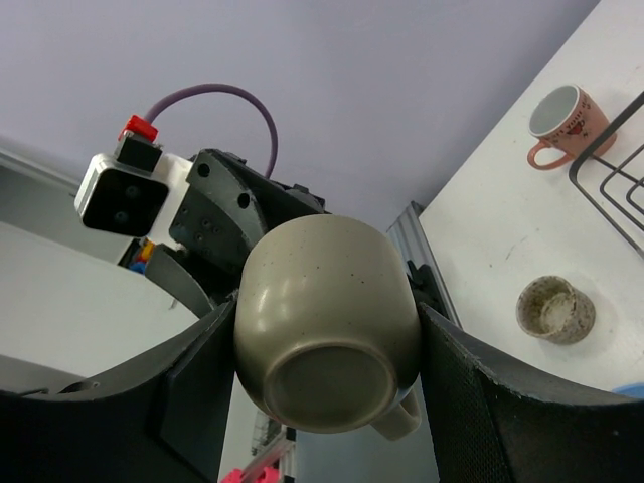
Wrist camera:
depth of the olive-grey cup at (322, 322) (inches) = 4.3
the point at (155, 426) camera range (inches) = 2.8
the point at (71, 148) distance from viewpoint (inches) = 29.8
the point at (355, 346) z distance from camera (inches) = 4.2
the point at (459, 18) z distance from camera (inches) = 25.6
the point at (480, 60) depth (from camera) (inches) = 27.2
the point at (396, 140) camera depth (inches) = 30.6
